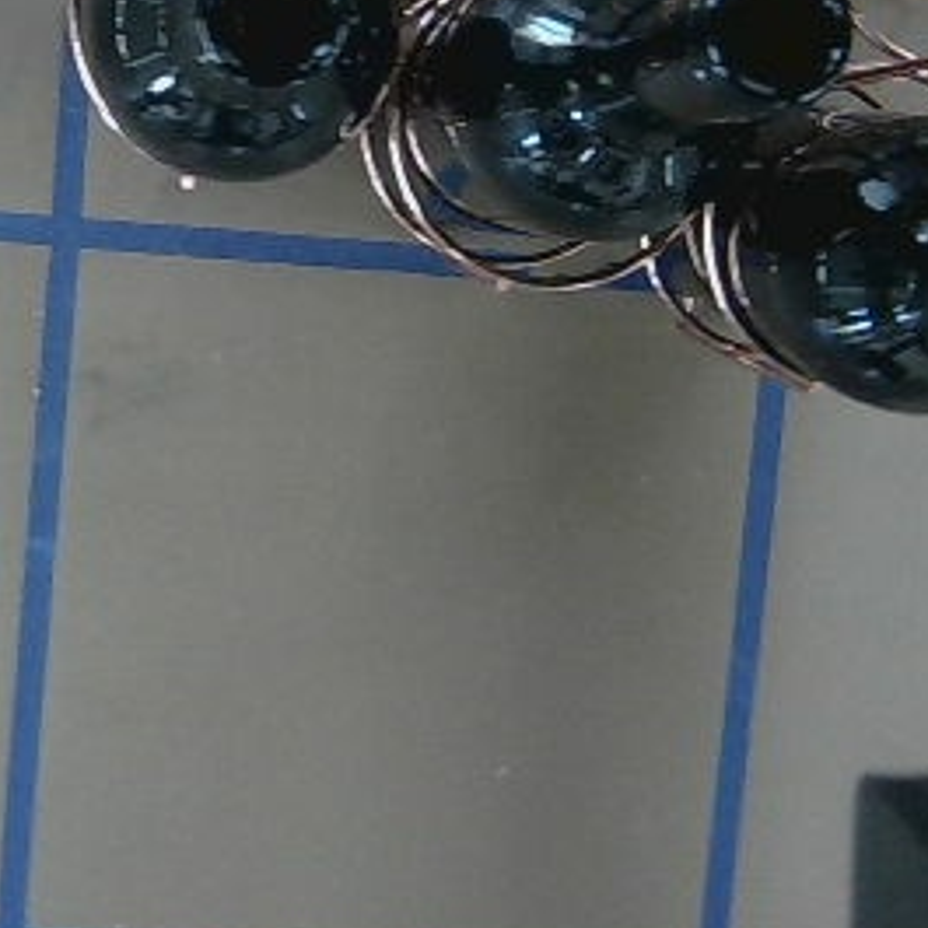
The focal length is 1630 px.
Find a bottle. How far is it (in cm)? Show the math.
Location: (201, 12)
Endpoints: (75, 24), (397, 24)
Apparent span = 397 − 75 = 322 px
True span ≈ 7.5 cm
Distance from the camera = focal length × true span / apparent span = 1630 × 7.5 / 322 = 38.0 cm
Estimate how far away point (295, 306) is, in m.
0.535
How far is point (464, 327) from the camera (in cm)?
53.8
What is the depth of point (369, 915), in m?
0.549
